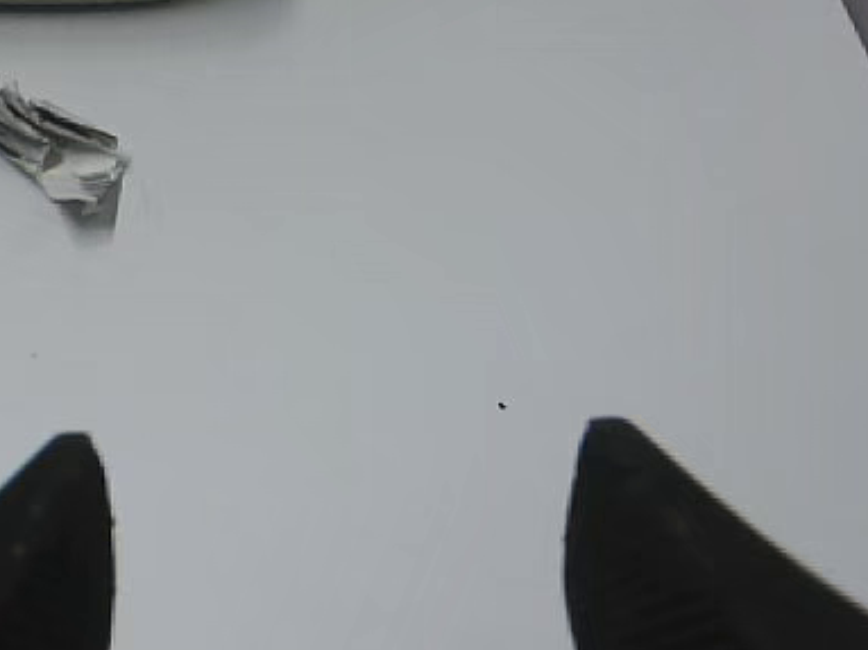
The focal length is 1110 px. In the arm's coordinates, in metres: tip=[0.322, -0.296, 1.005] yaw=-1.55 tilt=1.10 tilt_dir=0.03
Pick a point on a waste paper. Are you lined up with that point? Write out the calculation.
Waste paper: pixel (39, 146)
Going straight down, the gripper lands: below the image
Offset right in the image ≈ -0.118 m
Offset up in the image ≈ 0.263 m
Image right, in the arm's axes = (cos(yaw), sin(yaw)) = (cos(-1.55), sin(-1.55)) = (0.021, -1.000)
Image up, in the arm's axes = (-sin(yaw), cos(yaw)) = (1.000, 0.021)
Move = offset right × image right + offset up × image up = -0.118 × (0.021, -1.000) + 0.263 × (1.000, 0.021) = (0.261, 0.124) m
New position = tip + move = (0.322, -0.296) + (0.261, 0.124) = (0.583, -0.172) m
Length of the move = √(0.261² + 0.124²) = 0.289 m
Lined up (within 0.02 m)? 0.289 ≥ 0.02, so no
